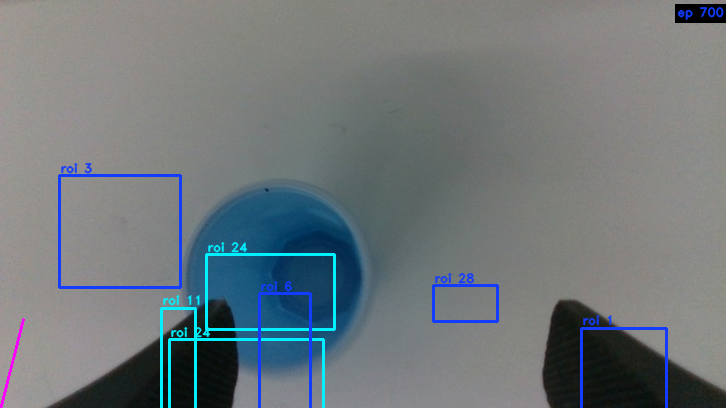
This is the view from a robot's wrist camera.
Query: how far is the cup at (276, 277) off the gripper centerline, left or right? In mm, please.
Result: left by 50 millimetres
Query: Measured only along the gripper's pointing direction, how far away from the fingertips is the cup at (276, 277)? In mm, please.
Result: roughly 134 millimetres
